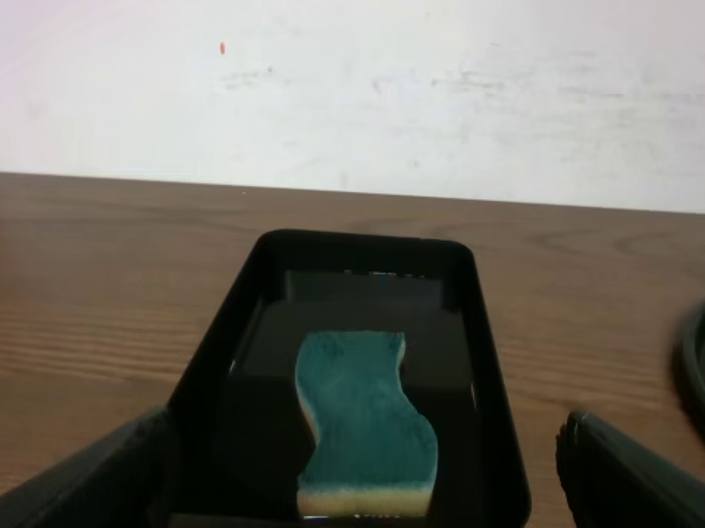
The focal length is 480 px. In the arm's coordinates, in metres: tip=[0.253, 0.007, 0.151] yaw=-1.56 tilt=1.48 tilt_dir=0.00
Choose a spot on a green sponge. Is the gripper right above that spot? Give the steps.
Green sponge: at (369, 475)
Where the gripper would land: below the picture
Error right in the picture ≈ 0.007 m
Error up in the picture ≈ 0.086 m
Picture right, in the arm's axes = (cos(yaw), sin(yaw)) = (cos(-1.56), sin(-1.56)) = (0.011, -1.000)
Picture up, in the arm's axes = (-sin(yaw), cos(yaw)) = (1.000, 0.011)
Move = error right × picture right + error up × picture up = 0.007 × (0.011, -1.000) + 0.086 × (1.000, 0.011) = (0.086, -0.006) m
Goal = tip + move = (0.253, 0.007) + (0.086, -0.006) = (0.339, 0.001) m
Distance to move = √(0.086² + (-0.006)²) = 0.086 m
Lined up (within 0.02 m)? 0.086 ≥ 0.02, so no
